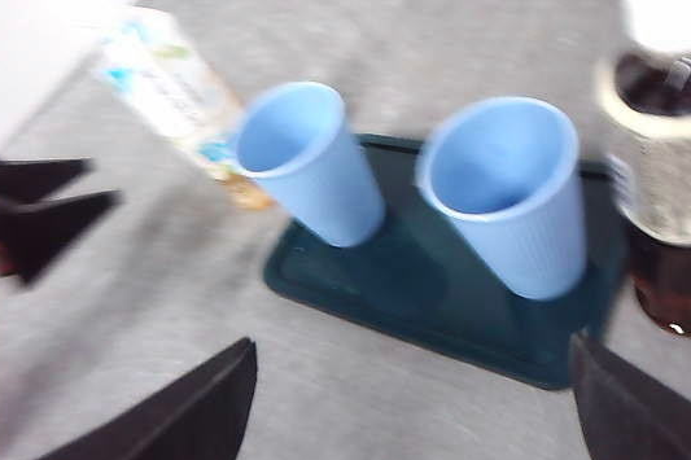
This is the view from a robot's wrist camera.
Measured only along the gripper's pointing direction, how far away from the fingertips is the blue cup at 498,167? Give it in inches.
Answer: about 9.4 in
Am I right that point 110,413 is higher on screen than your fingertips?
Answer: no
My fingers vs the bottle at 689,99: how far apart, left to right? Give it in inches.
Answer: 3.7 in right
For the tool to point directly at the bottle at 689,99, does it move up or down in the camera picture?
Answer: up
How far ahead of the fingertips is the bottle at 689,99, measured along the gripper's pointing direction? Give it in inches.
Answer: about 3.9 in
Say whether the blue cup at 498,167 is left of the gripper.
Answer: no
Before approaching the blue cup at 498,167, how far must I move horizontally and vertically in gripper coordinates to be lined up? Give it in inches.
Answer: 2.1 in right and 1.2 in down
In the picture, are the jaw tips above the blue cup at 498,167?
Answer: no
